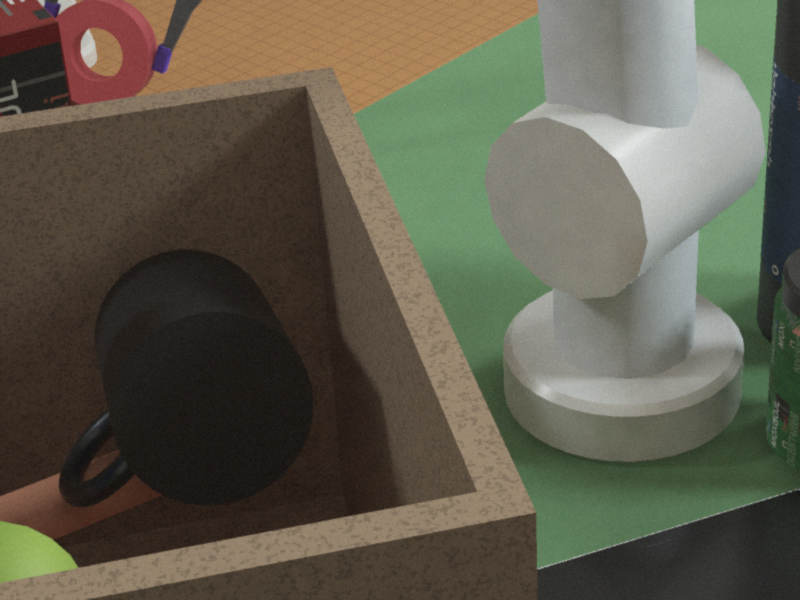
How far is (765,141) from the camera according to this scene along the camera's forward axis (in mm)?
1150

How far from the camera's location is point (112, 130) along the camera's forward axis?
0.752m

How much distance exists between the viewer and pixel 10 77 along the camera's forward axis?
87.9 centimetres

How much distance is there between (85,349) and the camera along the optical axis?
31.70 inches

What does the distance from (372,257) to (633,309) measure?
24.1 centimetres

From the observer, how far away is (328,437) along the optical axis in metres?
0.861

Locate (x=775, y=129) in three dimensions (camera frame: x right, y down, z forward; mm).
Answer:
(185, -84, 911)

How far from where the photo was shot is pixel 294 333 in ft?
2.708

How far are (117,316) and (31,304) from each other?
0.068 metres

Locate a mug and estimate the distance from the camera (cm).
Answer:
[192, 386], 68.8 cm

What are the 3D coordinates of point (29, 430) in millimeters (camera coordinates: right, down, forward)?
(-165, 58, 821)

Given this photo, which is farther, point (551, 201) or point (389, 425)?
point (551, 201)

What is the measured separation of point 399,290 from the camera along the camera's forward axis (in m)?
0.629

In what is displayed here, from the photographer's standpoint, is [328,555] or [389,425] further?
[389,425]

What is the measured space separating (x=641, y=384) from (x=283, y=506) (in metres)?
0.181

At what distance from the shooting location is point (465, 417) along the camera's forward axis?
1.864 ft

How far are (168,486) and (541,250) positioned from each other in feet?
0.792
